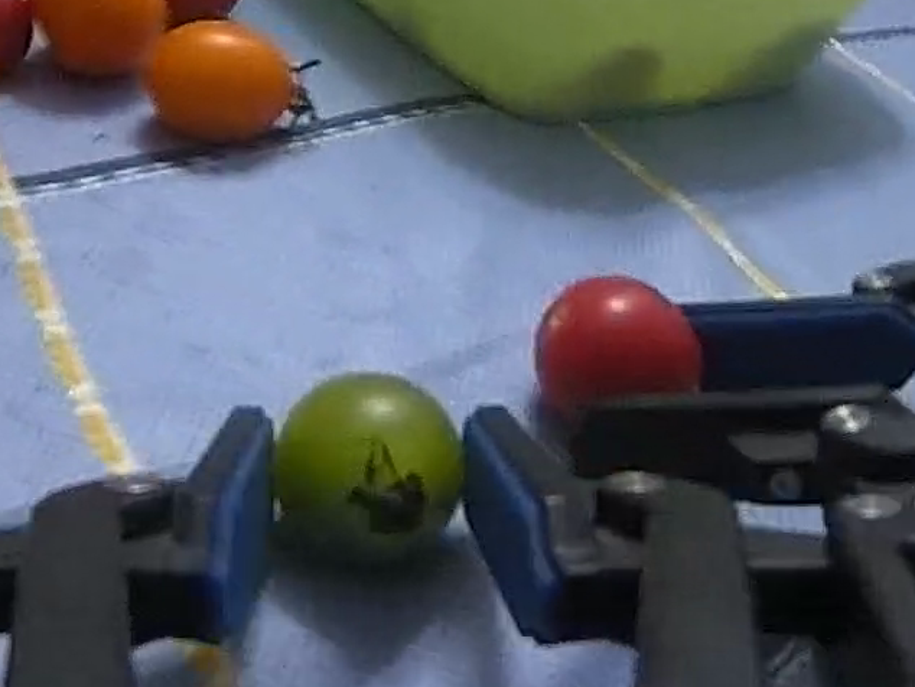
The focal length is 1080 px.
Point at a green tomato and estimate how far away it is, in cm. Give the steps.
Position in the image: (365, 465)
Opposite edges: (368, 374), (368, 567)
Size in pixels = 567 - 374 = 193 px
Physical size ≈ 2.8 cm
Distance from the camera = focal length × physical size / size in pixels = 1080 × 2.8 / 193 = 15.7 cm
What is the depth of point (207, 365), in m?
0.188
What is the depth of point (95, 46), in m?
0.255
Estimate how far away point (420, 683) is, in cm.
14.1
